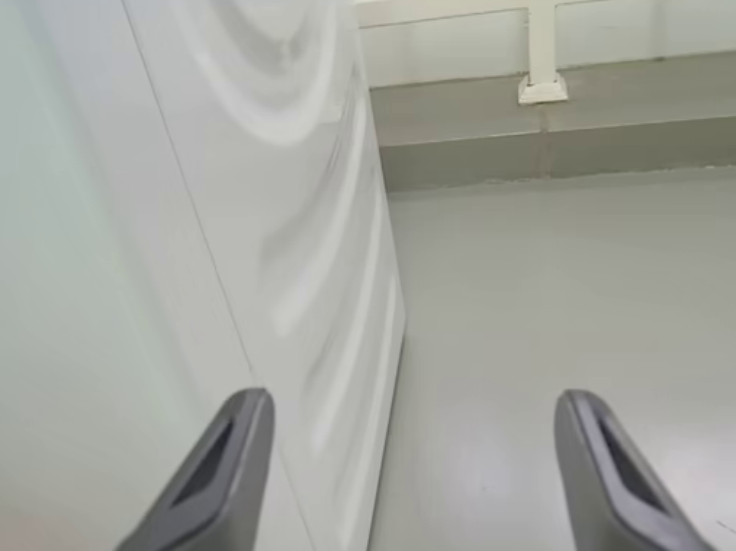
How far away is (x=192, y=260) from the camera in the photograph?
0.277m

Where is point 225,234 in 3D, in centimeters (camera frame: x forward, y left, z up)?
(30.4, 6.1, 1.7)

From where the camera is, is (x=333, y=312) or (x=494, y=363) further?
(x=494, y=363)

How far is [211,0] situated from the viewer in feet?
0.994

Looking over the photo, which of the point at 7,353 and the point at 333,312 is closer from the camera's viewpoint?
the point at 7,353

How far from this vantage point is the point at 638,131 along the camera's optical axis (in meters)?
0.910

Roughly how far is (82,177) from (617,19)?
1011 mm

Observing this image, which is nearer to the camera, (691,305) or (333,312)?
(333,312)

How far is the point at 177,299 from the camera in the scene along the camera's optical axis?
264mm

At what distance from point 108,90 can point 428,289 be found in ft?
1.987

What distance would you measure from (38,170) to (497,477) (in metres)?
0.456

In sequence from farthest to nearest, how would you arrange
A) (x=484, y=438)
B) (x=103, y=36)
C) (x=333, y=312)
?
(x=484, y=438) → (x=333, y=312) → (x=103, y=36)

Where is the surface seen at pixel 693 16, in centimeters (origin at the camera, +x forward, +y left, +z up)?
(104.2, -47.4, 38.0)

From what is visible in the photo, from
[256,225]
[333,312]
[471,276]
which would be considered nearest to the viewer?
[256,225]

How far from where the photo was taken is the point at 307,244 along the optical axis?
0.417 metres

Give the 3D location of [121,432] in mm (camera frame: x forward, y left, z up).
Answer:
(289, 100, -64)

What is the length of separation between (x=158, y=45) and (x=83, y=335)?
0.107 m

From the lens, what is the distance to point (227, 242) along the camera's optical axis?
307mm

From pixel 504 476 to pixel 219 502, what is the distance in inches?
20.95

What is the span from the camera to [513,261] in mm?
822

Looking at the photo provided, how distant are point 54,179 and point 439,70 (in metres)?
0.911

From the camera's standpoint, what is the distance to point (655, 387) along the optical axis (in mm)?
628

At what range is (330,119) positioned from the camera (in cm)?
48.5
